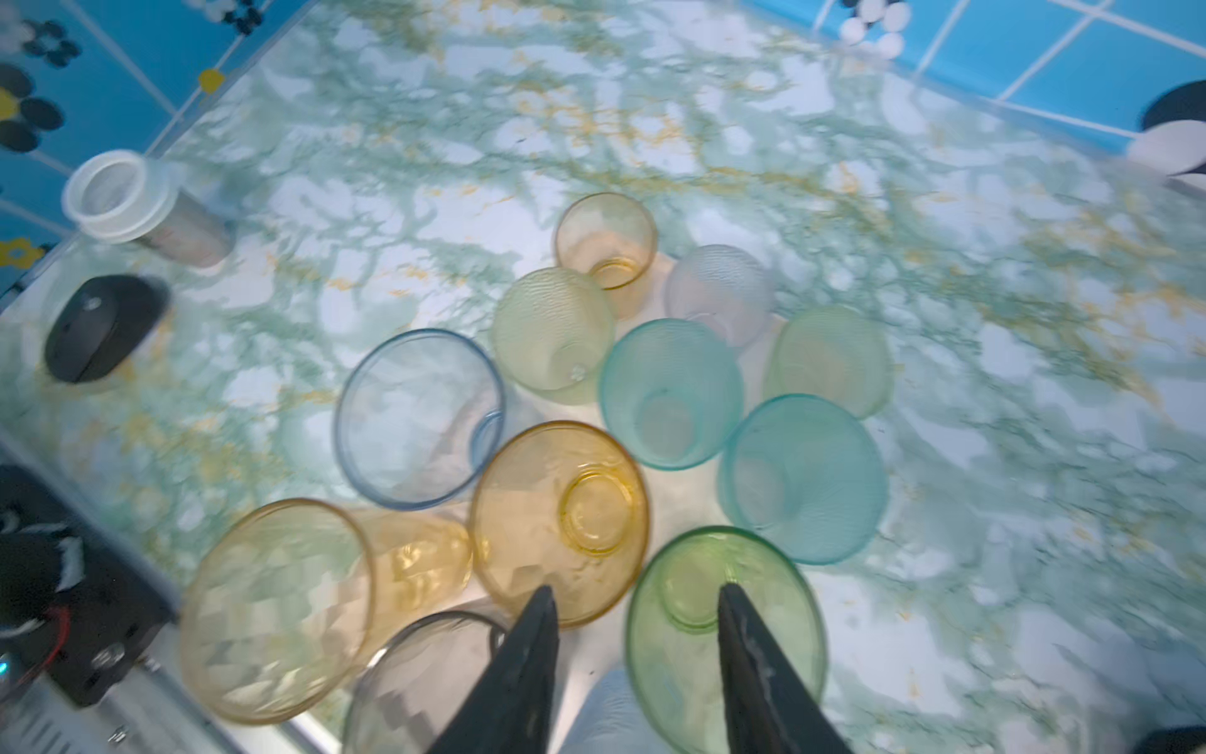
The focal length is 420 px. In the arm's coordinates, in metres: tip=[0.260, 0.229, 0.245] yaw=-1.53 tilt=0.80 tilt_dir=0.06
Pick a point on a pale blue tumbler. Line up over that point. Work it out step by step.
Pale blue tumbler: at (672, 388)
Going straight down, the gripper lands at: (635, 563)
Error right in the image ≈ 0.020 m
Error up in the image ≈ 0.080 m
Image right, in the arm's axes = (cos(yaw), sin(yaw)) = (cos(-1.53), sin(-1.53)) = (0.041, -0.999)
Image up, in the arm's axes = (-sin(yaw), cos(yaw)) = (0.999, 0.041)
Move = error right × image right + error up × image up = 0.020 × (0.041, -0.999) + 0.080 × (0.999, 0.041) = (0.081, -0.017) m
New position = tip + move = (0.260, 0.229) + (0.081, -0.017) = (0.341, 0.212) m
Length of the move = √(0.081² + (-0.017)²) = 0.083 m
Lined up before moving (within 0.02 m)? 0.083 ≥ 0.02, so no
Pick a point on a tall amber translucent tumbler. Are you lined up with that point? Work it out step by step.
Tall amber translucent tumbler: at (316, 579)
Going straight down, the gripper lands at: (635, 563)
Error right in the image ≈ -0.143 m
Error up in the image ≈ -0.006 m
Image right, in the arm's axes = (cos(yaw), sin(yaw)) = (cos(-1.53), sin(-1.53)) = (0.041, -0.999)
Image up, in the arm's axes = (-sin(yaw), cos(yaw)) = (0.999, 0.041)
Move = error right × image right + error up × image up = -0.143 × (0.041, -0.999) + (-0.006) × (0.999, 0.041) = (-0.012, 0.143) m
New position = tip + move = (0.260, 0.229) + (-0.012, 0.143) = (0.248, 0.372) m
Length of the move = √((-0.012)² + 0.143²) = 0.144 m
Lined up (within 0.02 m)? 0.144 ≥ 0.02, so no
